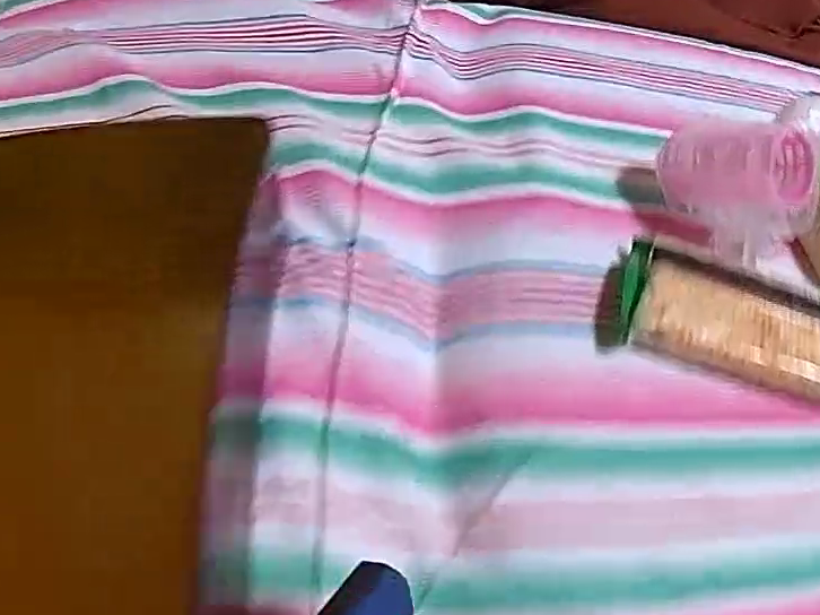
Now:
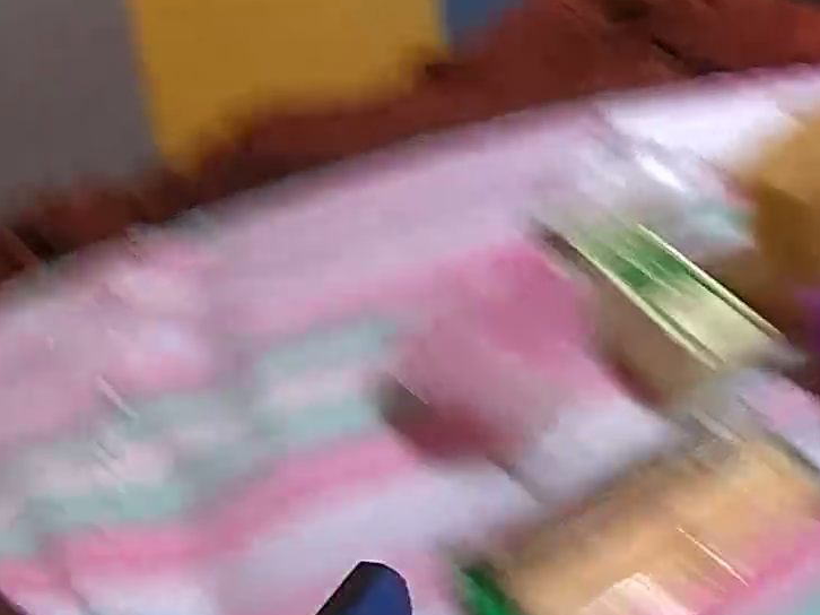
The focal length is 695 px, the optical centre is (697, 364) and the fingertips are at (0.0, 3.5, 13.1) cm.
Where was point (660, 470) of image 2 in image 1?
[785, 299]
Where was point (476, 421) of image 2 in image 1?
[691, 221]
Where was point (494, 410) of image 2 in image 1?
[706, 221]
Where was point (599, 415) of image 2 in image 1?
[772, 260]
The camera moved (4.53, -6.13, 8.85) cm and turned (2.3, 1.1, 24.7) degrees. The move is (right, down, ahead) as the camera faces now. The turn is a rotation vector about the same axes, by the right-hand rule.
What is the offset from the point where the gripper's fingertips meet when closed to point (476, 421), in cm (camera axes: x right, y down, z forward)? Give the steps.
Same point in image 1: (691, 221)
Lens distortion: small
Without the rotation = (691, 221) rotated by (-2.3, -1.1, -24.7) degrees = (625, 267)
Shift in y = 267 - 421 = -154 px
Pixels from centre = 267 - 364 = -97 px
Depth = (focal length * move down - pixels from centre * move ahead) / shift = (695 * (-6.13) - (-97) * 8.85) / (-154) = (-4260.35 - (-858.45)) / (-154) = -3401.9 / (-154) = 22.1 cm
Right of the camera ≈ -7.3 cm
Down from the camera ≈ 1.9 cm
From the fingertips = (right, down, depth) - fingertips = (-7.3, 1.9, 22.1) - (0.0, 3.5, 13.1) = (-7.3, -1.6, 9.0) cm
If I closed now, would that point be between the fingertips? no
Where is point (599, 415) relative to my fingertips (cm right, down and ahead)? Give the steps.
Same point in image 1: (772, 260)
Lens distortion: small
Without the rotation = (772, 260) rotated by (-2.3, -1.1, -24.7) degrees = (715, 269)
Shift in y = 269 - 415 = -146 px
Pixels from centre = 269 - 364 = -95 px
Depth = (focal length * move down - pixels from centre * move ahead) / shift = (695 * (-6.13) - (-95) * 8.85) / (-146) = (-4260.35 - (-840.75)) / (-146) = -3419.6 / (-146) = 23.4 cm
Right of the camera = (x - centre x) * depth / focal length = (599 - 697) * 23.4 / 695 = -3.3 cm
Down from the camera = (y - centre y) * depth / focal length = (415 - 364) * 23.4 / 695 = 1.7 cm
From the fingertips = (right, down, depth) - fingertips = (-3.3, 1.7, 23.4) - (0.0, 3.5, 13.1) = (-3.3, -1.8, 10.3) cm
If I closed now, would that point be between the fingertips? no
